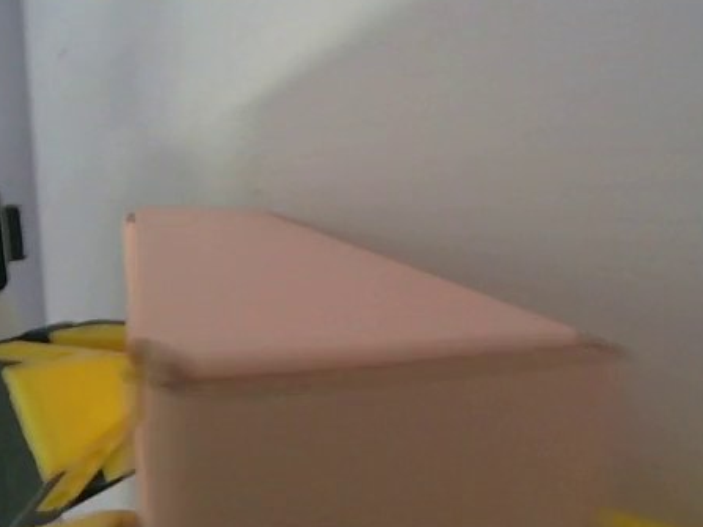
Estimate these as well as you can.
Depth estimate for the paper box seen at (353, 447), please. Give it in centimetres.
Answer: 6.5 centimetres.
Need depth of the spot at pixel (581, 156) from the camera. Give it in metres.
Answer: 0.102 metres.
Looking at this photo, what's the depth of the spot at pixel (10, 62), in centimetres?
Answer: 58.0 centimetres.
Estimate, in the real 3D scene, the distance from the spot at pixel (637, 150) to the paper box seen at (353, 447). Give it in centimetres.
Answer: 6.3 centimetres.
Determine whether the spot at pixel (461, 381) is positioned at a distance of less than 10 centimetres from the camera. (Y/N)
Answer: Y.
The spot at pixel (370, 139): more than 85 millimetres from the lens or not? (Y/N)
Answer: Y.
